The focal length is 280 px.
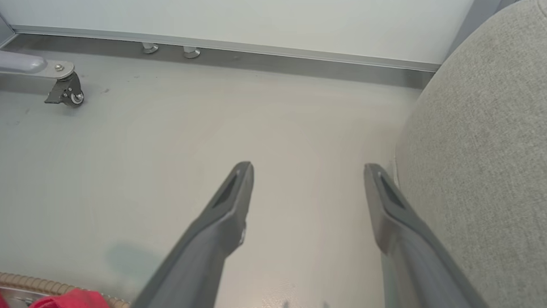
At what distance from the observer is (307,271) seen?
1.266 feet

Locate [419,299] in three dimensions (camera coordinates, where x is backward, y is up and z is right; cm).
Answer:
(-6.1, -3.3, 3.3)

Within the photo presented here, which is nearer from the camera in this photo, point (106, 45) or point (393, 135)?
point (393, 135)

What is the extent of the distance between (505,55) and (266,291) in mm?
364

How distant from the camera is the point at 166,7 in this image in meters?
0.526

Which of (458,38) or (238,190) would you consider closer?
(238,190)

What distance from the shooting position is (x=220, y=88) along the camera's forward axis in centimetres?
60.2

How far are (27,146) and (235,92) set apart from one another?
1.279ft

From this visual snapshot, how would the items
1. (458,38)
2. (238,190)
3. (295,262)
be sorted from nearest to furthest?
(238,190)
(295,262)
(458,38)

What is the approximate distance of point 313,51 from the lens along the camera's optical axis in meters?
0.547

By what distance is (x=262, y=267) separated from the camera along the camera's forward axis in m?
0.392

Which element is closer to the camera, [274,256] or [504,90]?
[504,90]

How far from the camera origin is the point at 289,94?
588mm

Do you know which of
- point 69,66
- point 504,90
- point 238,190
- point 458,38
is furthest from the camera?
point 69,66

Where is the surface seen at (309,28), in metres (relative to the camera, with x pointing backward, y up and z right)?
(-0.509, 0.234, 0.068)

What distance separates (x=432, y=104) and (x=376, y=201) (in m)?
0.218

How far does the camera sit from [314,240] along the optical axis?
41.1cm

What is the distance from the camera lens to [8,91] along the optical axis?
61.3 cm

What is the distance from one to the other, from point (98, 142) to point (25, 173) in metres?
0.121

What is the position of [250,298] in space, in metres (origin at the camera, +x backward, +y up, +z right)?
(-0.371, -0.189, -0.029)

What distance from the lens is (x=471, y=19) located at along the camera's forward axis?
430 mm

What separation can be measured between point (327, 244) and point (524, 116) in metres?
0.304

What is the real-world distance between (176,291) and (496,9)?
1.925ft
